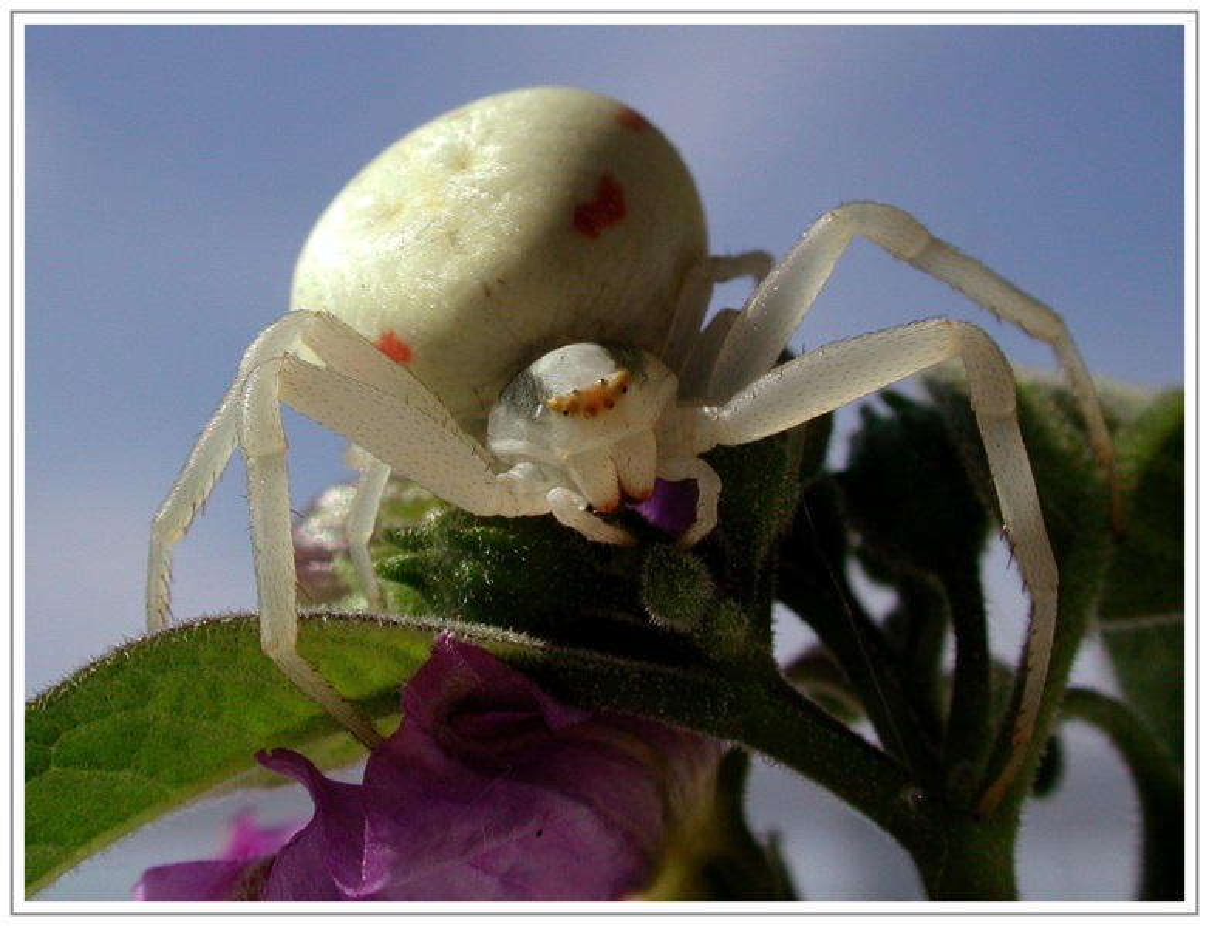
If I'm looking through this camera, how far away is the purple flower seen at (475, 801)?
around 30 mm
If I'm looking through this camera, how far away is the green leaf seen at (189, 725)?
around 31 mm
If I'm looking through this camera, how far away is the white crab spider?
around 35 mm
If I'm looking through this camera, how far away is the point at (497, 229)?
around 34 mm
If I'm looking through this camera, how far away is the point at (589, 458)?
around 34 mm
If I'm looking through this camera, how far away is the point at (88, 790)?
around 31 mm
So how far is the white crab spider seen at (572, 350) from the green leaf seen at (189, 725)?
around 9 mm
